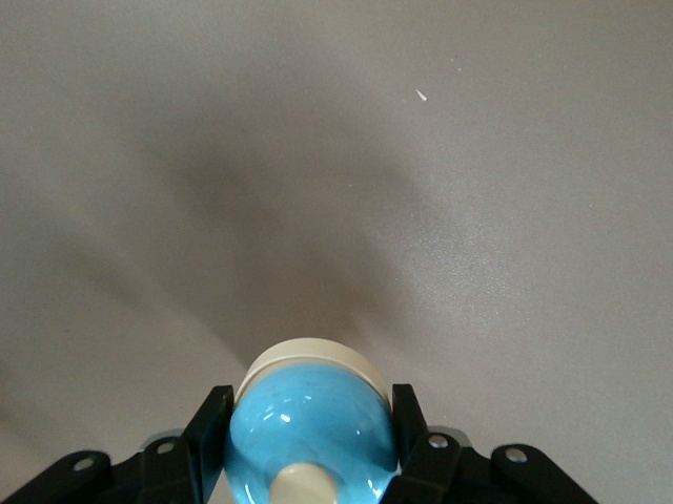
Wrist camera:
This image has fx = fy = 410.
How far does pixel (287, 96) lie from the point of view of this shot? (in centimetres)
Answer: Looking through the camera, pixel (287, 96) is about 19.3 centimetres away.
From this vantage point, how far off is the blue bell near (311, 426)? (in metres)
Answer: The depth of the blue bell near (311, 426) is 0.122 metres.
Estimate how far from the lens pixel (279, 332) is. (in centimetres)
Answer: Pixel (279, 332) sits 21.1 centimetres from the camera.
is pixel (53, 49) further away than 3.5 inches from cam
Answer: Yep.
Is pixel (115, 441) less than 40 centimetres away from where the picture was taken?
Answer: Yep.
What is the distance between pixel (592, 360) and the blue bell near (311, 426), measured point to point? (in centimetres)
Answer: The blue bell near (311, 426) lies at a distance from pixel (592, 360) of about 16.2 centimetres.
